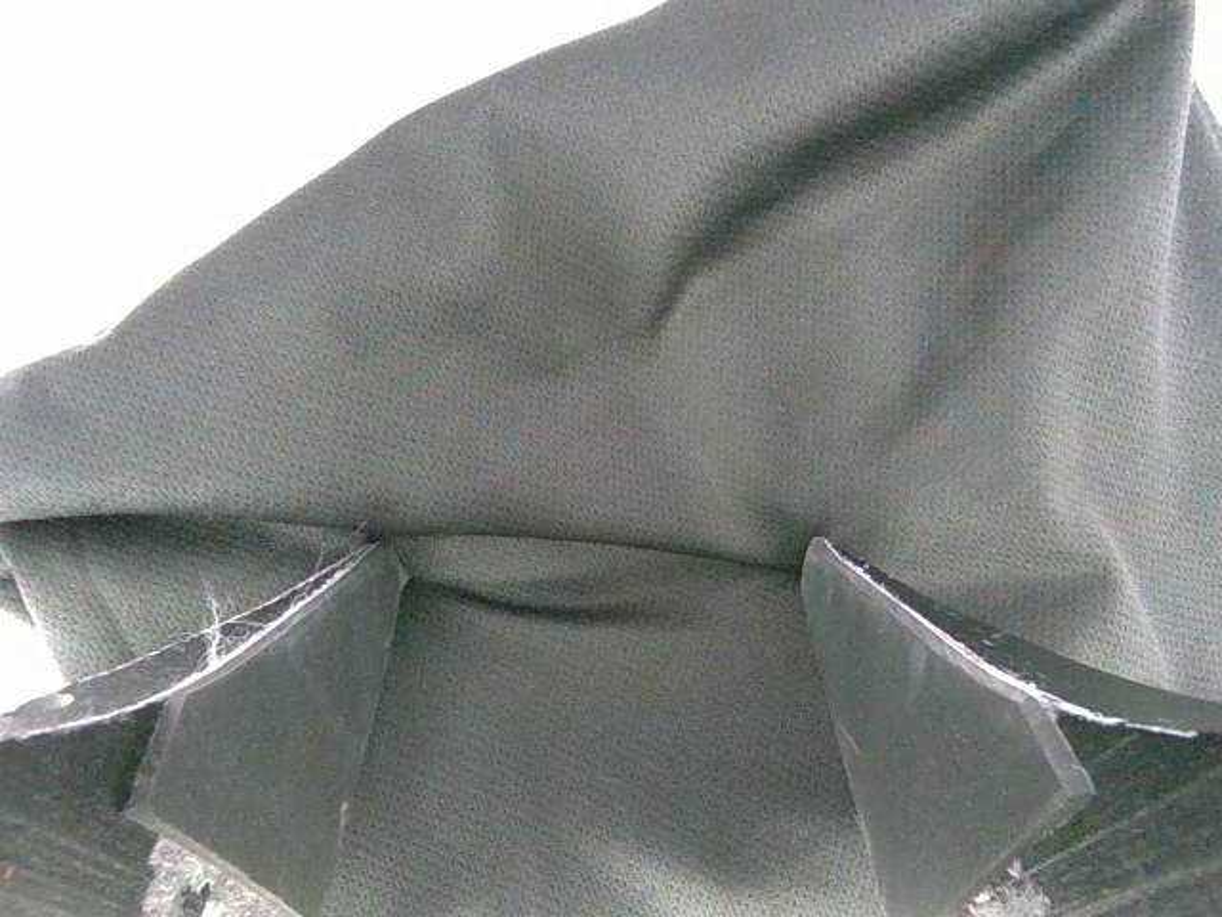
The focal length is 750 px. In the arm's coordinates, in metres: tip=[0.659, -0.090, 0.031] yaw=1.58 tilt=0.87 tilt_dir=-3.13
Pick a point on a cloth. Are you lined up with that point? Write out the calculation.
Cloth: pixel (718, 287)
Spot straight below the gripper: (597, 564)
Error right in the image ~ 0.023 m
Error up in the image ~ 0.053 m
Image right, in the arm's axes = (cos(yaw), sin(yaw)) = (cos(1.58), sin(1.58)) = (-0.009, 1.000)
Image up, in the arm's axes = (-sin(yaw), cos(yaw)) = (-1.000, -0.009)
Move = error right * image right + error up * image up = 0.023 * (-0.009, 1.000) + 0.053 * (-1.000, -0.009) = (-0.053, 0.023) m
Target = tip + move = (0.659, -0.090) + (-0.053, 0.023) = (0.606, -0.067) m
Length of the move = sqrt((-0.053)**2 + 0.023**2) = 0.058 m
Lined up (within 0.02 m)? 0.058 >= 0.02, so no
